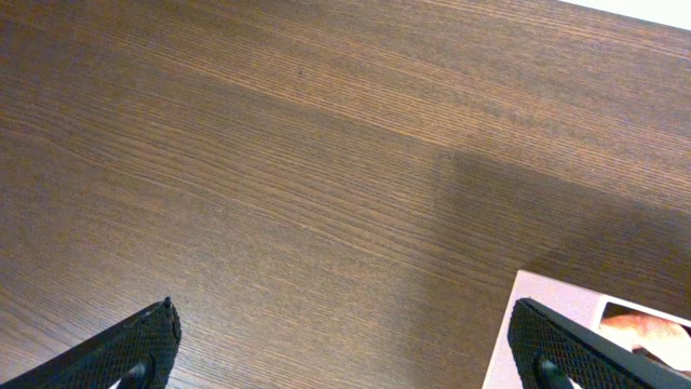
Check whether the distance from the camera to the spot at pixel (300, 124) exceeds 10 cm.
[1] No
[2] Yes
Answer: 2
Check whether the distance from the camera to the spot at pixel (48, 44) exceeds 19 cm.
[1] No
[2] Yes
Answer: 2
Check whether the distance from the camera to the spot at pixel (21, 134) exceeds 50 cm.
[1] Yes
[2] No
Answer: 2
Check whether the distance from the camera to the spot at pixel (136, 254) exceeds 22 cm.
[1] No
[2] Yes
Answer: 2
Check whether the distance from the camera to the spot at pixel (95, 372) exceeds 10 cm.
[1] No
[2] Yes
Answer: 1
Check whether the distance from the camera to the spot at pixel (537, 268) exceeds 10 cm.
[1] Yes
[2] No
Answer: 1
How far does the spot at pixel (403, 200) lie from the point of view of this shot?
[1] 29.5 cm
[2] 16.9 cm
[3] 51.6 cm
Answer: 1
